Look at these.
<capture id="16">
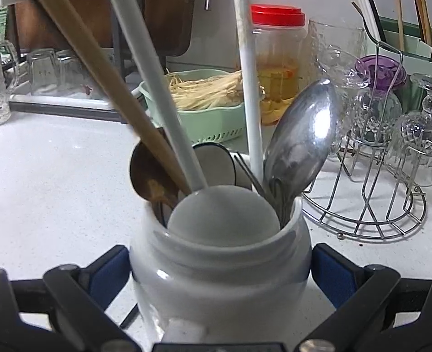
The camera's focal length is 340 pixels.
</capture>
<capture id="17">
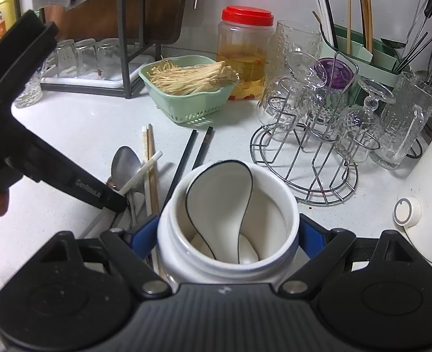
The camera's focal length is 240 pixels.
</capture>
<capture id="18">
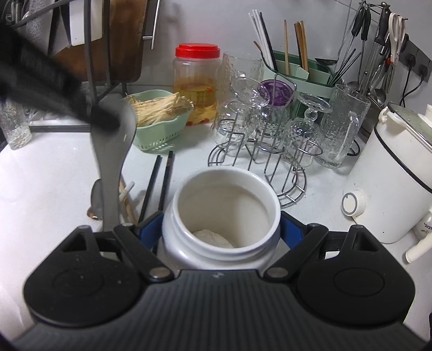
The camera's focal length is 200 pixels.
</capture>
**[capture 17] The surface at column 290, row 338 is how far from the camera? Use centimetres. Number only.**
3.9

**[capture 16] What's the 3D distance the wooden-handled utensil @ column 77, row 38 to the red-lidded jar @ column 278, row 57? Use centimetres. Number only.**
40.7

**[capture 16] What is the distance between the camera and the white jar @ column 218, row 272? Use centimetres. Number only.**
10.3

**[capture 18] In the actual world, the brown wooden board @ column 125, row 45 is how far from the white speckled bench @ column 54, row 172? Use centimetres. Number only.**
29.6

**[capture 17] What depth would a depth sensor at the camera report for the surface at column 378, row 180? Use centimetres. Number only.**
32.1

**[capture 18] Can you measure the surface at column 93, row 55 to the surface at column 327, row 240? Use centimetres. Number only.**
49.6

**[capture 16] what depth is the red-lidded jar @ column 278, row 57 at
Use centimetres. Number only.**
43.8

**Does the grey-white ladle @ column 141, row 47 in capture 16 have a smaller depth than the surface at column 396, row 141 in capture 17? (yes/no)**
yes

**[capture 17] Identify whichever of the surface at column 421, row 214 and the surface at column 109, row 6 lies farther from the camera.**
surface at column 109, row 6

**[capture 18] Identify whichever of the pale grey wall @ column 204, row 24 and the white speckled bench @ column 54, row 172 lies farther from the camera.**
pale grey wall

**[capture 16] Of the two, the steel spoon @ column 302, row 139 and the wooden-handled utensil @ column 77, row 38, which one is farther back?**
steel spoon

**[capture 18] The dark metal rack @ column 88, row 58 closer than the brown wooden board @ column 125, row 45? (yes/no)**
yes

